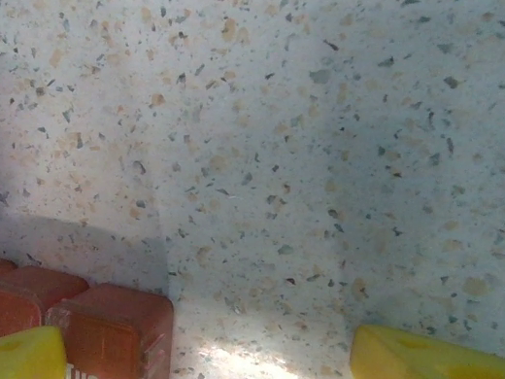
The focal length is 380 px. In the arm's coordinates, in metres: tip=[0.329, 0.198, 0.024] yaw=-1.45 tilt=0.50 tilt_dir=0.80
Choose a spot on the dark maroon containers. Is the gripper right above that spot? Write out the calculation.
Dark maroon containers: pixel (108, 351)
Going straight down, the gripper lands at: (222, 325)
Gap right in the image ~ -0.022 m
Gap up in the image ~ 0.000 m
Image right, in the arm's axes = (cos(yaw), sin(yaw)) = (cos(-1.45), sin(-1.45)) = (0.121, -0.993)
Image up, in the arm's axes = (-sin(yaw), cos(yaw)) = (0.993, 0.121)
Move = gap right * image right + gap up * image up = -0.022 * (0.121, -0.993) + 0.000 * (0.993, 0.121) = (-0.003, 0.022) m
Target = tip + move = (0.329, 0.198) + (-0.003, 0.022) = (0.326, 0.220) m
Distance to move = sqrt((-0.003)**2 + 0.022**2) = 0.022 m
Lined up (within 0.02 m)? 0.022 >= 0.02, so no
